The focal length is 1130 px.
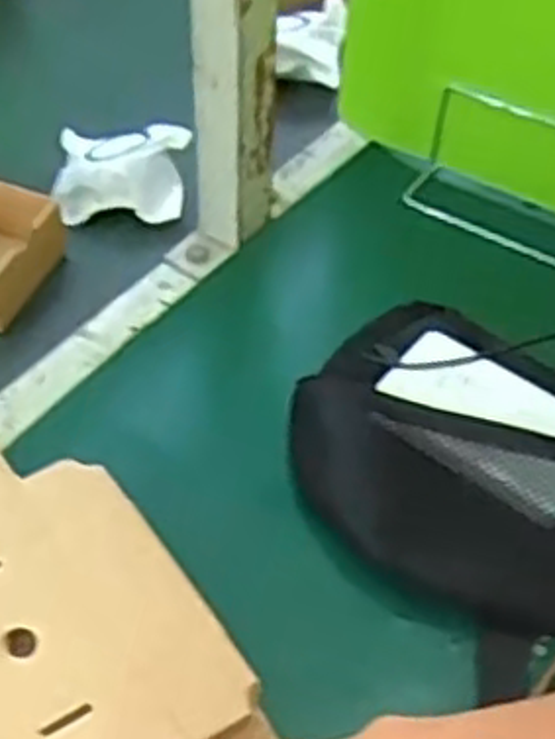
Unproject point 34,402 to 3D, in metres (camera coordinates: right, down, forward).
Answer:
(-0.167, 0.023, 0.766)

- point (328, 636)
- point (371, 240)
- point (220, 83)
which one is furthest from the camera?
point (371, 240)

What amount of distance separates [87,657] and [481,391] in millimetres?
290

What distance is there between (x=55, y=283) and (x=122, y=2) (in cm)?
51.2

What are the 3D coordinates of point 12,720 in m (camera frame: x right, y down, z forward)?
(-0.135, 0.180, 0.556)

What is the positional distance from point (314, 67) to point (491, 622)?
1.858 ft

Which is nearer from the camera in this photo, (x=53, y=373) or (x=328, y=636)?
(x=328, y=636)

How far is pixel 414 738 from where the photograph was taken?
0.425 meters

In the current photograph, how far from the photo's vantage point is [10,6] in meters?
1.244

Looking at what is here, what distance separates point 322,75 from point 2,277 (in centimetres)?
37.9

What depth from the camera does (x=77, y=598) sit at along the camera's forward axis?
60.7 cm

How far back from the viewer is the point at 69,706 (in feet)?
1.844

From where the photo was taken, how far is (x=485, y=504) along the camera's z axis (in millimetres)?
680

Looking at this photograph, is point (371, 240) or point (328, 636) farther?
point (371, 240)

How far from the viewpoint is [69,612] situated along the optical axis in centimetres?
60.0

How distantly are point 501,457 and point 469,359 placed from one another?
0.243 ft

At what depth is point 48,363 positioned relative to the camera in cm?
77.9

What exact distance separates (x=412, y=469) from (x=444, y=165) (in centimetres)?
32.2

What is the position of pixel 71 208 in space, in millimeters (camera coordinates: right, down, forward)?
(-164, -127, 899)

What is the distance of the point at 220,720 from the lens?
55.7 centimetres

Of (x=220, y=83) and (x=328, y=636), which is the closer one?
(x=328, y=636)

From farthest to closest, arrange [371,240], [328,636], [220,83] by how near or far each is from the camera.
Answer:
[371,240], [220,83], [328,636]

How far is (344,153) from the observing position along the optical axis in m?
0.964
